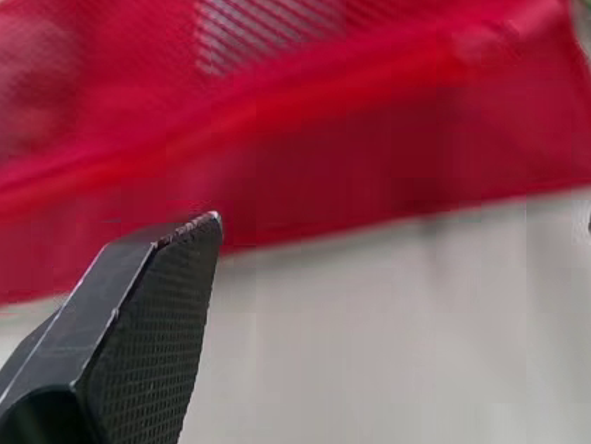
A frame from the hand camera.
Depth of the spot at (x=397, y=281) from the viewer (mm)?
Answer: 134 millimetres
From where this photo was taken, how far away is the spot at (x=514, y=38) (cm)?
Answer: 11.9 centimetres
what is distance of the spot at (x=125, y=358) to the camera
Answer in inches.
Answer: 2.6 inches
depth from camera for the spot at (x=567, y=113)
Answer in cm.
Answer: 12.1 centimetres
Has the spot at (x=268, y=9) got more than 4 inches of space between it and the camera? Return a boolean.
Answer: true
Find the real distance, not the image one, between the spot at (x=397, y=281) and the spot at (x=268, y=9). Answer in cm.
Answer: 8.9 centimetres
